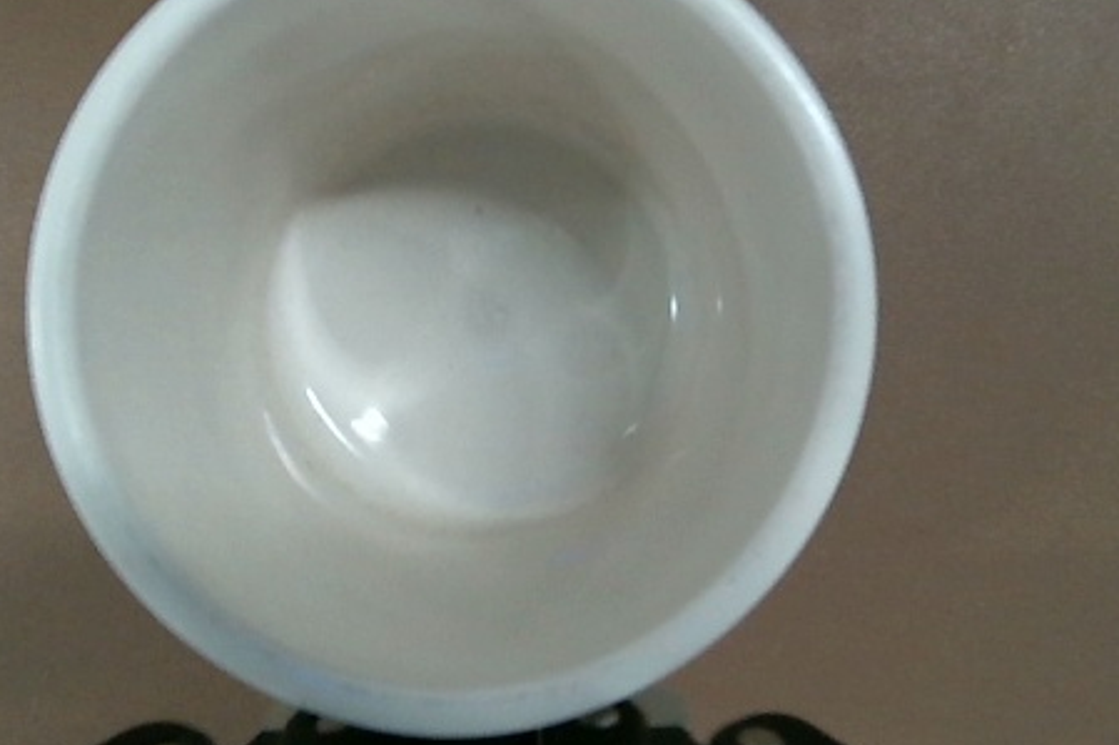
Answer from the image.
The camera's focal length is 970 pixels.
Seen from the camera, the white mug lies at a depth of 175 mm.
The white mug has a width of 97 mm.
